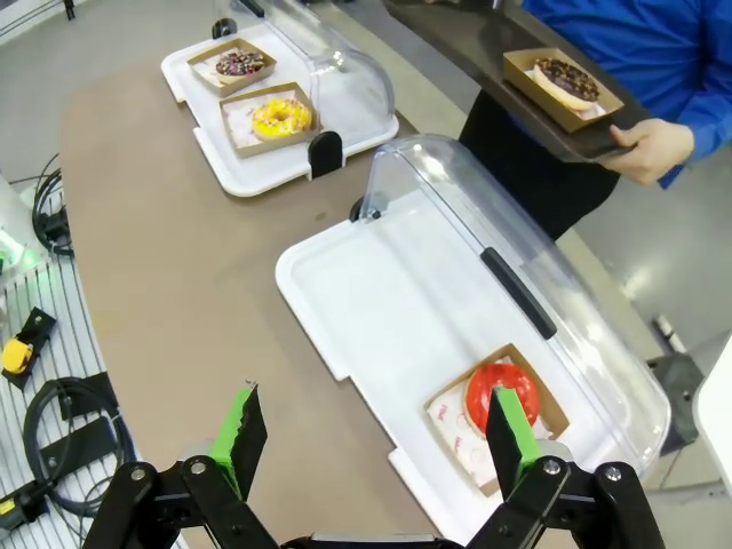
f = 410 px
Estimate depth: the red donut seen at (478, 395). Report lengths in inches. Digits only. 17.7
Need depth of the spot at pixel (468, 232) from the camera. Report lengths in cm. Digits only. 37.5
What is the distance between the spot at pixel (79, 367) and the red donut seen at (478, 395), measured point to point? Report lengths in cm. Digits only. 63.1
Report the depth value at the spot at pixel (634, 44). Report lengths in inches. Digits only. 17.2
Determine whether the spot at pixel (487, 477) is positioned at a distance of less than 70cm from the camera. yep
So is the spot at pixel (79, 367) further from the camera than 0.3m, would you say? yep
